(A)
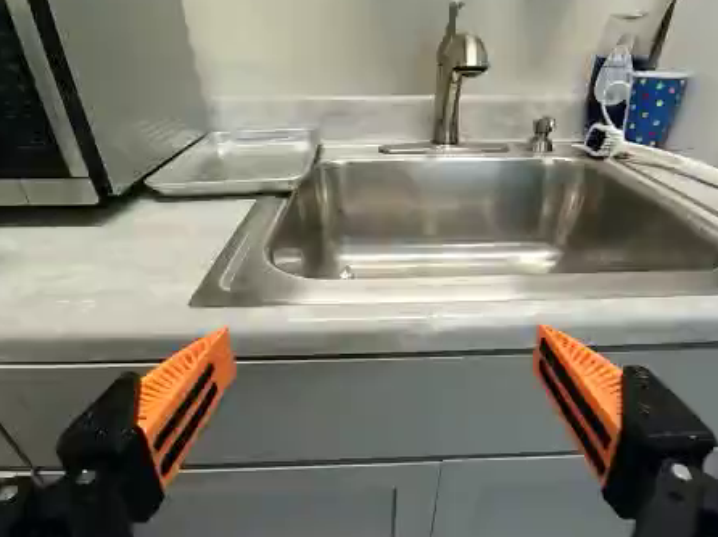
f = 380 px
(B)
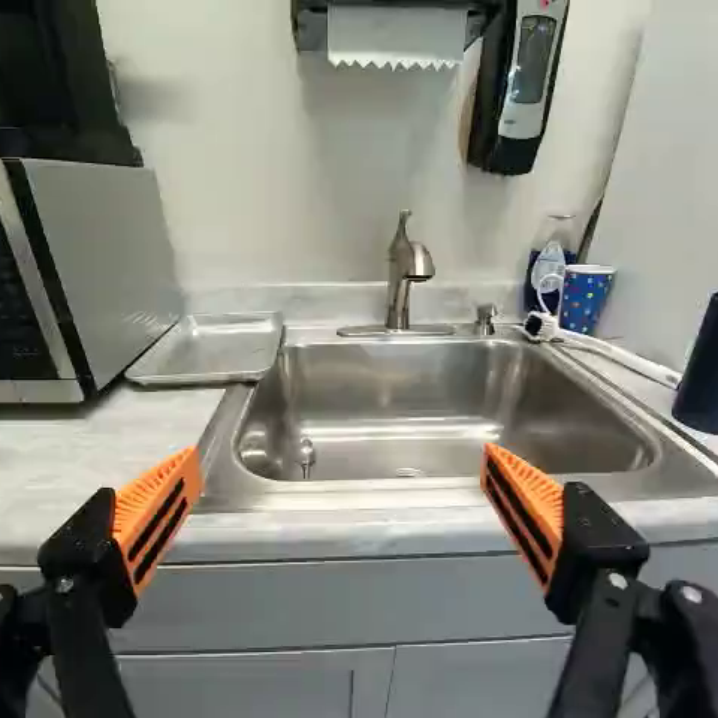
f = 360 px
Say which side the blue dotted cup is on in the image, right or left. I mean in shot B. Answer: Right
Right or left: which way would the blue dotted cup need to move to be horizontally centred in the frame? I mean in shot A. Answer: Left
